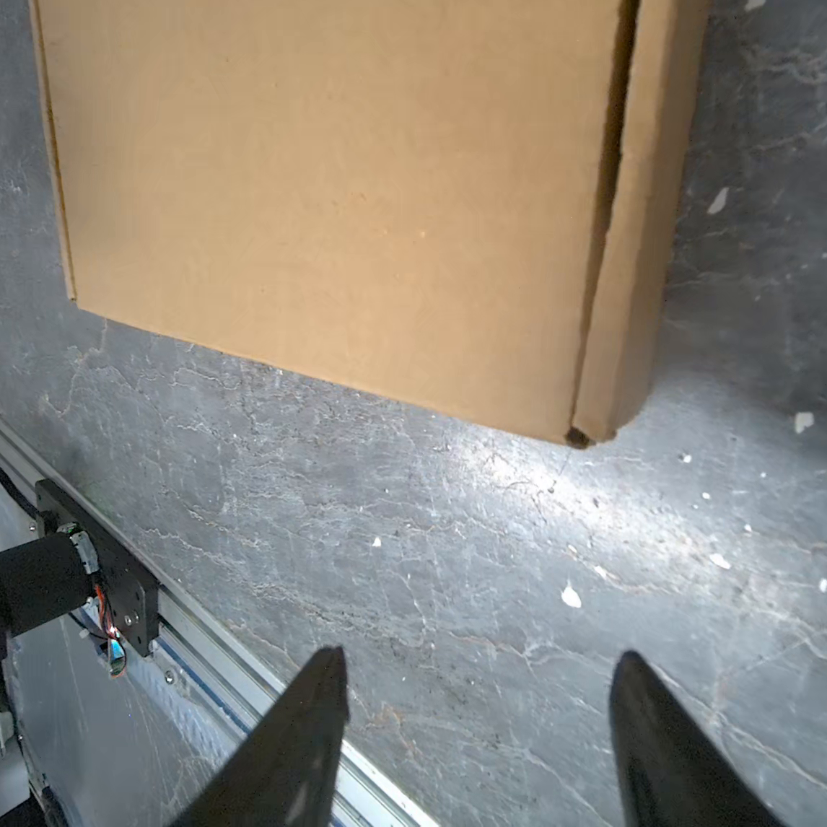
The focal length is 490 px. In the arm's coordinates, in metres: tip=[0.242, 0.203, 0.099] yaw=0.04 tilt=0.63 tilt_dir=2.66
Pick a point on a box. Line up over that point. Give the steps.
Box: pixel (371, 157)
Where the gripper would land: (608, 509)
Offset right in the image ≈ -0.054 m
Offset up in the image ≈ 0.103 m
Image right, in the arm's axes = (cos(yaw), sin(yaw)) = (cos(0.04), sin(0.04)) = (0.999, 0.040)
Image up, in the arm's axes = (-sin(yaw), cos(yaw)) = (-0.040, 0.999)
Move = offset right × image right + offset up × image up = -0.054 × (0.999, 0.040) + 0.103 × (-0.040, 0.999) = (-0.058, 0.101) m
Goal = tip + move = (0.242, 0.203) + (-0.058, 0.101) = (0.184, 0.304) m
Length of the move = √((-0.058)² + 0.101²) = 0.116 m
Already lined up (within 0.02 m)? 0.116 ≥ 0.02, so no
